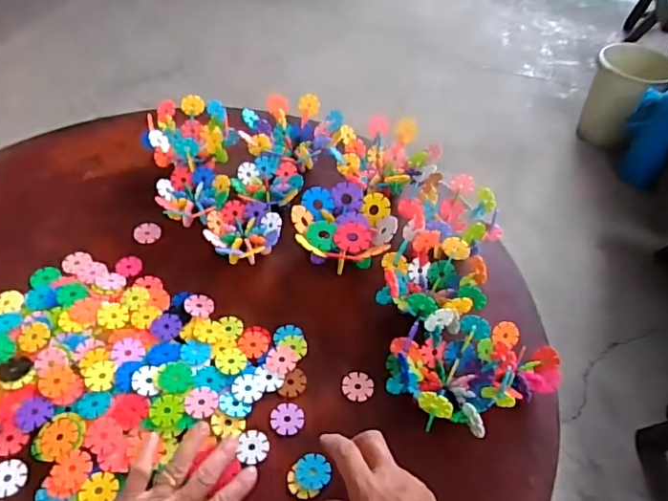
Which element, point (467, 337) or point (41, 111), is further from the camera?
point (41, 111)

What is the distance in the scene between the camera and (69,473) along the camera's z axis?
0.477 meters

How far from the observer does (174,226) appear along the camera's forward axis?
0.683 meters

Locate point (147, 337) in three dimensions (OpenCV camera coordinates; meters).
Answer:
(-0.194, 0.091, 0.569)

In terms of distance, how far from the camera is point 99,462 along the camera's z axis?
485 millimetres

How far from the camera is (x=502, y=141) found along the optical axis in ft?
5.176

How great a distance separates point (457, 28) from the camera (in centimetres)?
203.6

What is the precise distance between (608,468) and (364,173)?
75.8 cm

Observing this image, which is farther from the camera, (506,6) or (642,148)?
(506,6)

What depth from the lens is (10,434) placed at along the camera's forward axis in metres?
0.500

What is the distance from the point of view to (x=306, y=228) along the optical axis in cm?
64.3

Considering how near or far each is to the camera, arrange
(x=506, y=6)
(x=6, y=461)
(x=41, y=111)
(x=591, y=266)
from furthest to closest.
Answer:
1. (x=506, y=6)
2. (x=41, y=111)
3. (x=591, y=266)
4. (x=6, y=461)

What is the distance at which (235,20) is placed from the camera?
6.546 feet

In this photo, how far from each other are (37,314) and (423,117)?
1.378 metres

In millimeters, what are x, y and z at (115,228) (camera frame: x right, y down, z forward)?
(-272, -28, 679)

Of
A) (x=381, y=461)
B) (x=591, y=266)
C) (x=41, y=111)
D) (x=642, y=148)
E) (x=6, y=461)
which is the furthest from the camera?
(x=41, y=111)

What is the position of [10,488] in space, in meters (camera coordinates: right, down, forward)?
(-0.279, 0.205, 0.472)

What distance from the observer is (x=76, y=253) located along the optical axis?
65.0cm

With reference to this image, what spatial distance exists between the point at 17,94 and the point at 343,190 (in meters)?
1.384

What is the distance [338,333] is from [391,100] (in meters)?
1.355

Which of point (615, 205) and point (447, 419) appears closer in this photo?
point (447, 419)

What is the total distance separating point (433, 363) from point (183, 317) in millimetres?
272

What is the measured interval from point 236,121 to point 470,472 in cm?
52.7
